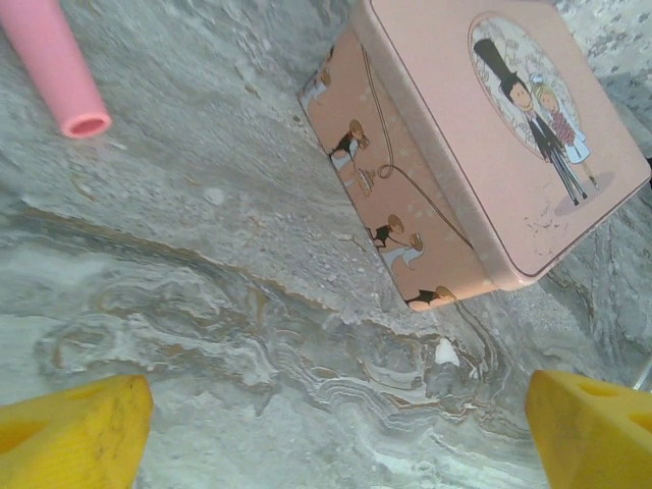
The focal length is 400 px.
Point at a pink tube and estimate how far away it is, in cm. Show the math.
Pixel: (35, 24)
Endpoints: (30, 76), (80, 52)
Size in pixels = √((80 − 30)² + (76 − 52)²) = 55 px
Physical size ≈ 2.4 cm
Distance from the camera = focal length × physical size ÷ size in pixels = 400 × 2.4 ÷ 55 = 17.5 cm
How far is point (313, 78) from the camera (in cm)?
25.8
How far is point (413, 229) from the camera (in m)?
0.236
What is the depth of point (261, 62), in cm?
27.1
